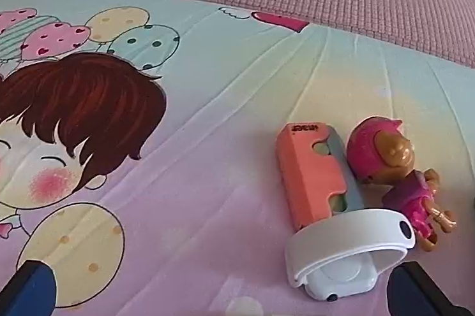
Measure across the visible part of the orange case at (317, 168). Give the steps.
Real span ≈ 3.9 cm
Endpoints: (281, 181), (345, 159)
Span in pixels = √((345 − 281)² + (181 − 159)²) = 68 px
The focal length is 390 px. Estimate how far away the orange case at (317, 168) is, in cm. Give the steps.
Depth = focal length × real span ÷ span in pixels = 390 × 3.9 ÷ 68 = 22.4 cm
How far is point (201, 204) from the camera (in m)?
0.217
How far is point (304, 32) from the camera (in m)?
0.325
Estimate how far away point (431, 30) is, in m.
0.358
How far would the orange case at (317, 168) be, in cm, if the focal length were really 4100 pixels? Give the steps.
Depth = focal length × real span ÷ span in pixels = 4100 × 3.9 ÷ 68 = 235.1 cm
